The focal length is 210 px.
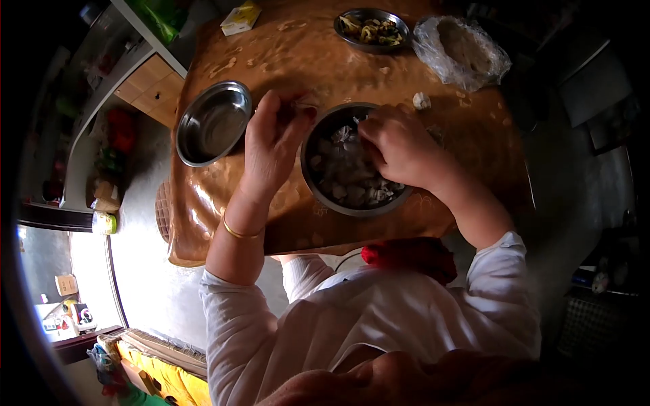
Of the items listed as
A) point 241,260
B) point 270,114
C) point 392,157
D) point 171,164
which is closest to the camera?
point 270,114

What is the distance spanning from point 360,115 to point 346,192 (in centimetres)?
12.7

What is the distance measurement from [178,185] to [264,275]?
2.740 ft

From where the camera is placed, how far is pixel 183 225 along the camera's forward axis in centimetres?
34.5

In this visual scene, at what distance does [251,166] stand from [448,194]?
0.240 metres

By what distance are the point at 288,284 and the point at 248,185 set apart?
0.432 meters

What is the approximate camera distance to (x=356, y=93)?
0.349 m

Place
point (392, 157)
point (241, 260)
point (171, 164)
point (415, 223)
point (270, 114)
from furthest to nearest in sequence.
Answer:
point (171, 164) → point (415, 223) → point (241, 260) → point (392, 157) → point (270, 114)

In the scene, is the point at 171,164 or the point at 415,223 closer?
the point at 415,223

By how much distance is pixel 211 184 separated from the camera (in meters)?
0.349

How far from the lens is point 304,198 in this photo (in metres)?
0.336

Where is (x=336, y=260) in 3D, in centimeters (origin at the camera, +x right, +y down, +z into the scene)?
(0.0, 29.8, 105.3)

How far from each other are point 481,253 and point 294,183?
0.335 metres

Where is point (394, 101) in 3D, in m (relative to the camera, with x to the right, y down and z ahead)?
(0.107, -0.186, 0.342)

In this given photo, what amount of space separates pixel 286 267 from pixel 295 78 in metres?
0.500

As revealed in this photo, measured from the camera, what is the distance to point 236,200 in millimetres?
230

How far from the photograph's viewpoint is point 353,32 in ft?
1.100

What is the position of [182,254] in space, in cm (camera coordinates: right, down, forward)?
(-32.1, 10.9, 34.0)

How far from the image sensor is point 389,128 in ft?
0.754

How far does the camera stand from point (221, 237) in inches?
9.88

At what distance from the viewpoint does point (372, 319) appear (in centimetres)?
24.5

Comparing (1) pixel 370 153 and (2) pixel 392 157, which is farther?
(1) pixel 370 153

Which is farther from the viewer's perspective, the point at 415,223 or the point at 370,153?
the point at 415,223
